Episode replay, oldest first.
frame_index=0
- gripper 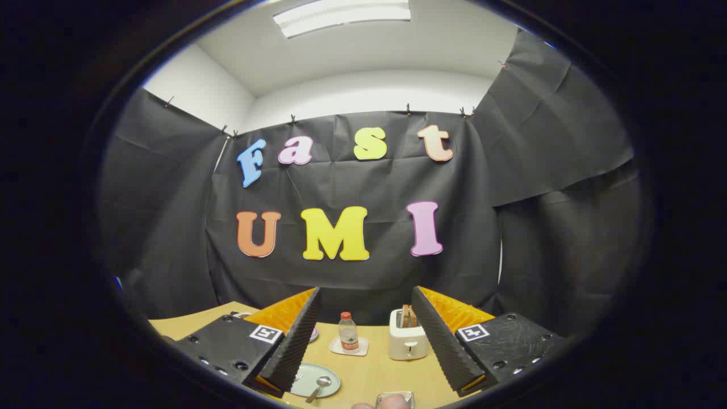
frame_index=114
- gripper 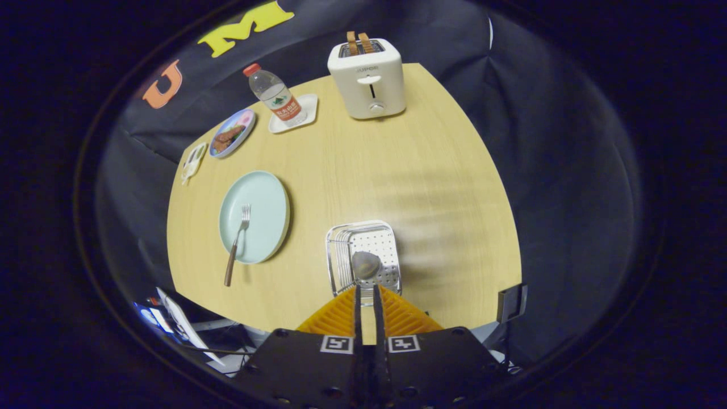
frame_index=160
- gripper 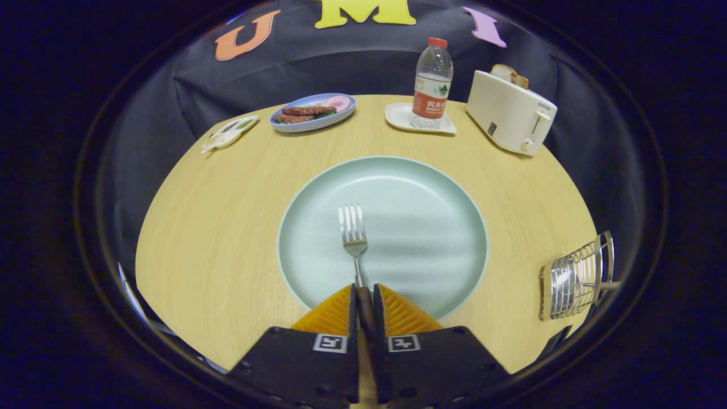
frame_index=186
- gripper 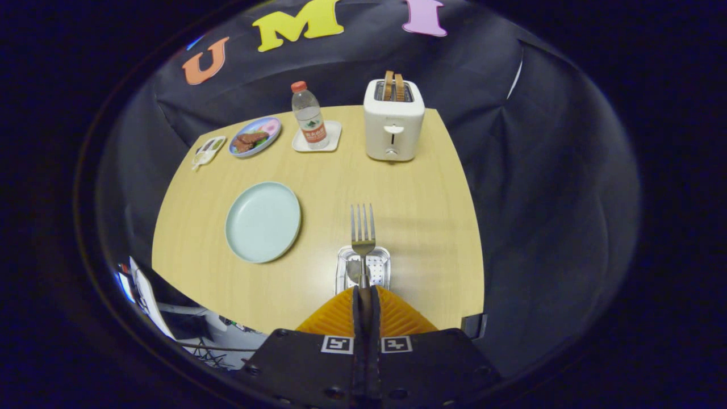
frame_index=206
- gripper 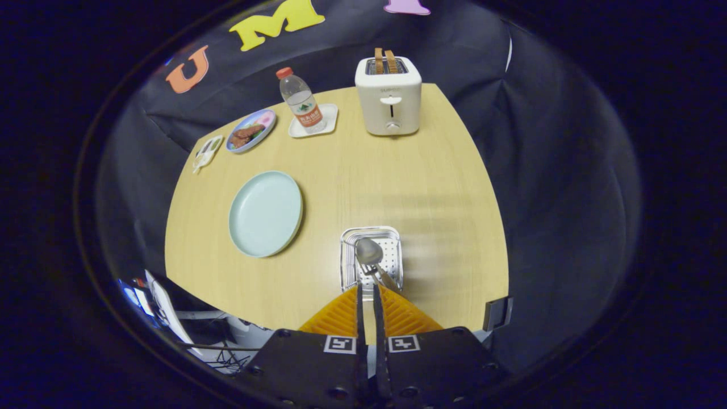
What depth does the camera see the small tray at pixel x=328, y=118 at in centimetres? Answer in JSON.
{"estimate_cm": 43.8}
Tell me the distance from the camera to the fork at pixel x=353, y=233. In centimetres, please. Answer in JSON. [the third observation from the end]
{"estimate_cm": 18.4}
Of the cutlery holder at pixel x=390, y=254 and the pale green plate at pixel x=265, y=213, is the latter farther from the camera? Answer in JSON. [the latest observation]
{"estimate": true}
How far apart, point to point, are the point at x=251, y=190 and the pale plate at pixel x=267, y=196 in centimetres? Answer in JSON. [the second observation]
{"estimate_cm": 5.6}
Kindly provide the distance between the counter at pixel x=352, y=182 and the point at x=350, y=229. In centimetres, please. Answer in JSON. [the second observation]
{"estimate_cm": 9.5}
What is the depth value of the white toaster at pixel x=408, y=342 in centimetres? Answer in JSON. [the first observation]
{"estimate_cm": 35.9}
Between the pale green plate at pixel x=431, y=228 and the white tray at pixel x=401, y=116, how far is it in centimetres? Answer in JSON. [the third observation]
{"estimate_cm": 30.0}
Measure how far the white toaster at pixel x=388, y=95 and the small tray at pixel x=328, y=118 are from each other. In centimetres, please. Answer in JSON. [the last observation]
{"estimate_cm": 23.4}
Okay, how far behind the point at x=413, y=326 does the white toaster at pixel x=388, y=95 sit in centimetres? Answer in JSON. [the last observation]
{"estimate_cm": 19.0}
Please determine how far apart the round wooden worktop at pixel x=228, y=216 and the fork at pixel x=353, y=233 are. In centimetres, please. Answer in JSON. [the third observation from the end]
{"estimate_cm": 19.1}
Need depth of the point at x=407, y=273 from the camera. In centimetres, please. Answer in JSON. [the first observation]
{"estimate_cm": 80.6}
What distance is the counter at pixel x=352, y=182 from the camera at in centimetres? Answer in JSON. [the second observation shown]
{"estimate_cm": 31.7}
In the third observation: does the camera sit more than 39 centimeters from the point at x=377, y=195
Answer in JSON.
{"estimate": false}
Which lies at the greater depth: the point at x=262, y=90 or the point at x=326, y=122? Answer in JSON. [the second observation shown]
{"estimate": "point at x=326, y=122"}
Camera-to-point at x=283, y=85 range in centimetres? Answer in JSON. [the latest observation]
{"estimate_cm": 25.4}
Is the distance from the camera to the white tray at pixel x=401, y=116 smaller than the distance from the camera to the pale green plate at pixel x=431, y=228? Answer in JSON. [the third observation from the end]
{"estimate": false}
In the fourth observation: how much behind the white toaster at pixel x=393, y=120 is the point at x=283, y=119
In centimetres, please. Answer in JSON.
{"estimate_cm": 23.9}
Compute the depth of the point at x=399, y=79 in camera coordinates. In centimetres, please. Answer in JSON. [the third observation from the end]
{"estimate_cm": 46.6}
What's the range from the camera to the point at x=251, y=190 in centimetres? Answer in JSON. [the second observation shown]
{"estimate_cm": 34.0}
